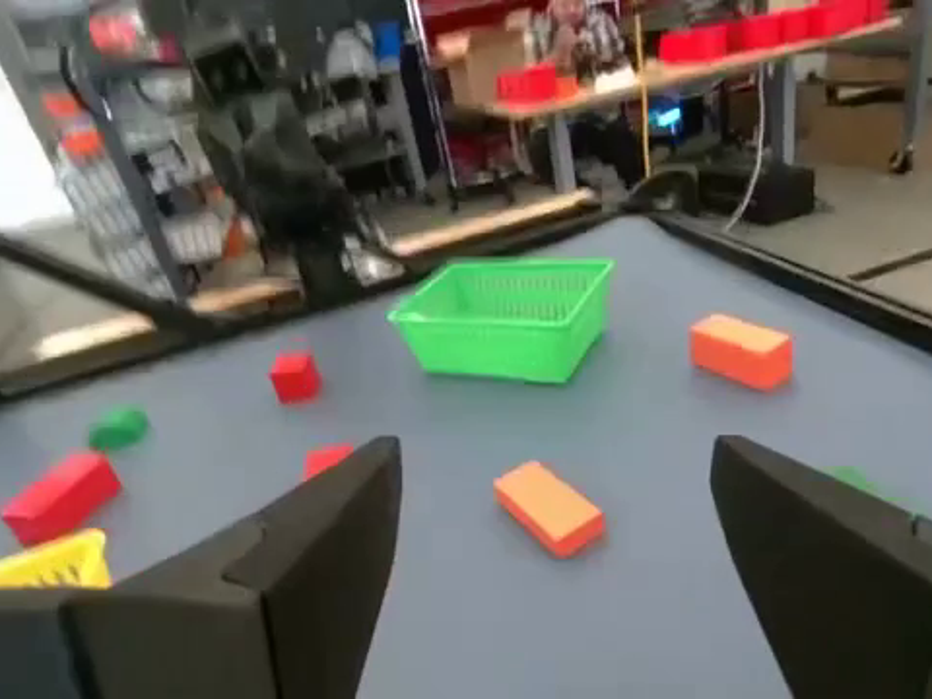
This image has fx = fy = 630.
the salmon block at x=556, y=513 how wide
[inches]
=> 1.2 in, roughly.
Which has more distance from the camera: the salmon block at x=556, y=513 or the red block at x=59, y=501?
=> The red block is the farther one.
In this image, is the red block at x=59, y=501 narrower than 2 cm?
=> nope
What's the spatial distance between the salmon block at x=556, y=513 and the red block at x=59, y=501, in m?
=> It's about 0.321 m.
